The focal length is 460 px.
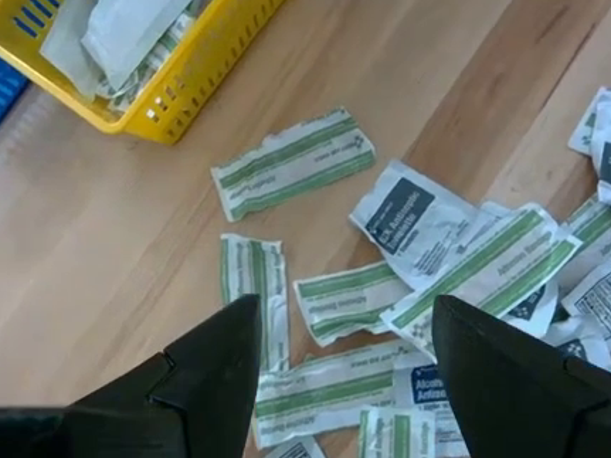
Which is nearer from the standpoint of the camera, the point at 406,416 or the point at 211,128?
the point at 406,416

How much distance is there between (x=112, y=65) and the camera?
9.49 inches

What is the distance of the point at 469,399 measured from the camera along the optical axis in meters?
0.083

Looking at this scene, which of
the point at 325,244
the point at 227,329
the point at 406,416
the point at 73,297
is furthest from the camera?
the point at 73,297

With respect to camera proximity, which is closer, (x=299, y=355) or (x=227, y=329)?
(x=227, y=329)

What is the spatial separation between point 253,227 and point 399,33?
0.432 ft

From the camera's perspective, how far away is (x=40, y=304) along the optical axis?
25.7 cm

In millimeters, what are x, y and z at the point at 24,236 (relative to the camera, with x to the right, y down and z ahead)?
(-166, 4, 269)

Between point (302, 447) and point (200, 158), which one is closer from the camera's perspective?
point (302, 447)

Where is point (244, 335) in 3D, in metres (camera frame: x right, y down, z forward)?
(-0.011, 0.020, 0.086)

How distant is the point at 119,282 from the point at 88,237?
34 mm

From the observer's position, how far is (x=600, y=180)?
0.206 m

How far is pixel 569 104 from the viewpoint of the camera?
22.5 cm

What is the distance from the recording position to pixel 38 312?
25.6 cm

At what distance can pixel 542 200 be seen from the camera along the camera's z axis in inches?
8.56

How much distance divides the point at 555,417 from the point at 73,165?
281mm

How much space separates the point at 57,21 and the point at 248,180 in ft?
0.413

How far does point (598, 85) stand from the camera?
0.224 metres

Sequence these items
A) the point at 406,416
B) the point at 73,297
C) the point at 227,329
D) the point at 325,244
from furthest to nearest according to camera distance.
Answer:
the point at 73,297
the point at 325,244
the point at 406,416
the point at 227,329

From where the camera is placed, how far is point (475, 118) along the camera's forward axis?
232mm

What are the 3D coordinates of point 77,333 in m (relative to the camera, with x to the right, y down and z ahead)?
(-0.125, 0.057, 0.248)

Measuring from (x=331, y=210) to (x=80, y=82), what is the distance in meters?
0.146

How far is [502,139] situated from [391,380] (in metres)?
0.129
